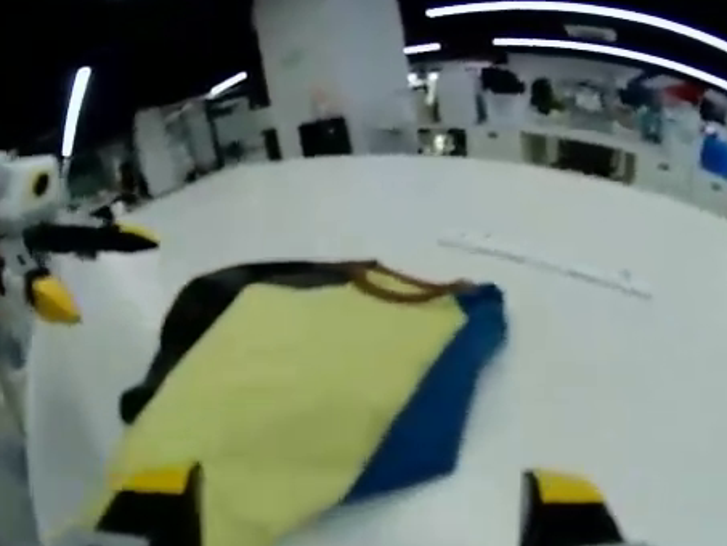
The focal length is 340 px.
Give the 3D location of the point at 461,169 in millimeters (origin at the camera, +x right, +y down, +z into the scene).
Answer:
(268, -290, 871)

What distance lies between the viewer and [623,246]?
391 mm

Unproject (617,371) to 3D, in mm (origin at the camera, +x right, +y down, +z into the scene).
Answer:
(209, 73, 210)

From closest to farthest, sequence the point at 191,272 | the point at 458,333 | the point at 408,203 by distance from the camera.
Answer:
1. the point at 458,333
2. the point at 191,272
3. the point at 408,203

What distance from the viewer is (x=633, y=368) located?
0.21m

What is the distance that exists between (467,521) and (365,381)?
117 millimetres

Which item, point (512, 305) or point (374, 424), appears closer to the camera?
point (374, 424)

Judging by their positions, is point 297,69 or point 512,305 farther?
point 297,69

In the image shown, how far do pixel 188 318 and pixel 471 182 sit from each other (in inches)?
25.66

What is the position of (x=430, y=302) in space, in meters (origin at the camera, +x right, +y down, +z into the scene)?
(0.064, 0.028, 0.314)

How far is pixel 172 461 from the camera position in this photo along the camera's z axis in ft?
0.56

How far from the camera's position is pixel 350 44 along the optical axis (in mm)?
2384

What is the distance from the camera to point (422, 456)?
0.560 feet

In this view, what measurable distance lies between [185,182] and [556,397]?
248.16 inches

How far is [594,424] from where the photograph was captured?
175 mm

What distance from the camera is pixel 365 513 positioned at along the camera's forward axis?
155mm

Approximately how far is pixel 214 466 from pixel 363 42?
3172 mm

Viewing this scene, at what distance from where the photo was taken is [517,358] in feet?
0.81

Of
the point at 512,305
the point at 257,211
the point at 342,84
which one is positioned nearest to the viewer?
the point at 512,305

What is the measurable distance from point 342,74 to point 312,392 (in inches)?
111.21

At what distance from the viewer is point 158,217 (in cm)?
104.5

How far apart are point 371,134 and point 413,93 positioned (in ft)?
1.82
